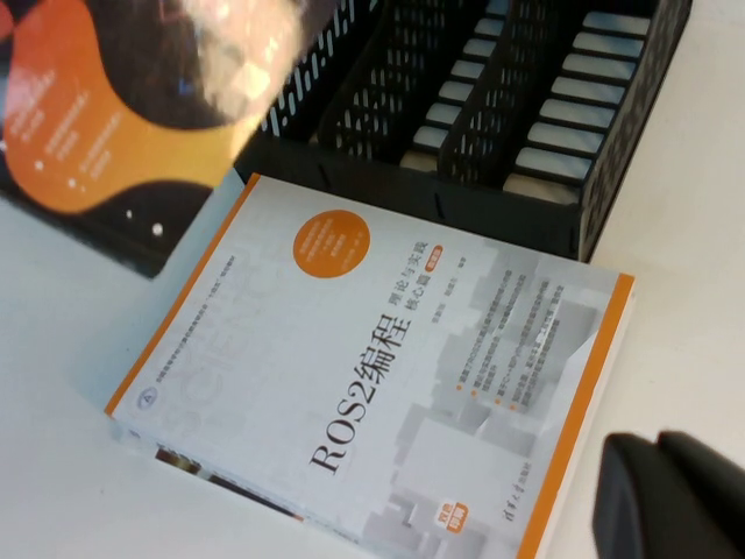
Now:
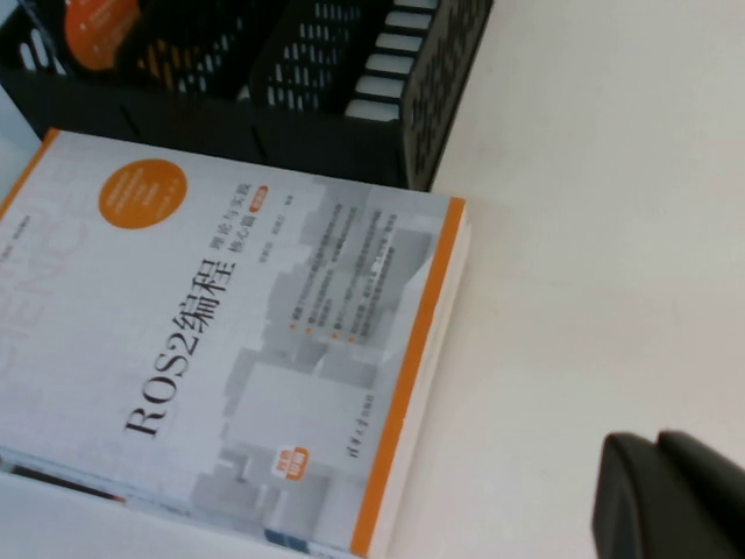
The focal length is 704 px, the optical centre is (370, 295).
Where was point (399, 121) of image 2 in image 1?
[579, 205]
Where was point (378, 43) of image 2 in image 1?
[554, 90]
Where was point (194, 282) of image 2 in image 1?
[374, 335]
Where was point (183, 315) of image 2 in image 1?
[363, 365]
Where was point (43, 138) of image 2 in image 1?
[247, 181]
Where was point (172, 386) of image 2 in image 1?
[352, 429]
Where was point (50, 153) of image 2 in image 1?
[252, 196]
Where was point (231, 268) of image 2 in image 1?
[406, 325]
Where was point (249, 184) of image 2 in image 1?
[426, 243]
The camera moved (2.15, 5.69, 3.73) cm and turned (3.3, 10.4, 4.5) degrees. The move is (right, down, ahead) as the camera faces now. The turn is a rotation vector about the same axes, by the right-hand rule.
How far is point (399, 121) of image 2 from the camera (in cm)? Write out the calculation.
Match in image 1: (579, 205)
Lens distortion: small
Corrected for the turn = (579, 205) rotated by (-3.3, -10.4, -4.5) degrees = (439, 238)
Parallax in y = 238 - 121 = 117 px
Pixels from centre = 238 - 295 = -57 px
Depth = (focal length · move down - pixels from centre · move ahead) / parallax = (704 · 5.69 - (-57) · 3.73) / 117 = (4005.76 - (-212.61)) / 117 = 4218.37 / 117 = 36.1 cm
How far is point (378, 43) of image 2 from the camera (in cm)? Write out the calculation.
Match in image 1: (554, 90)
Lens distortion: small
Corrected for the turn = (554, 90) rotated by (-3.3, -10.4, -4.5) degrees = (406, 130)
Parallax in y = 130 - 43 = 87 px
Pixels from centre = 130 - 295 = -165 px
Depth = (focal length · move down - pixels from centre · move ahead) / parallax = (704 · 5.69 - (-165) · 3.73) / 87 = (4005.76 - (-615.45)) / 87 = 4621.21 / 87 = 53.1 cm
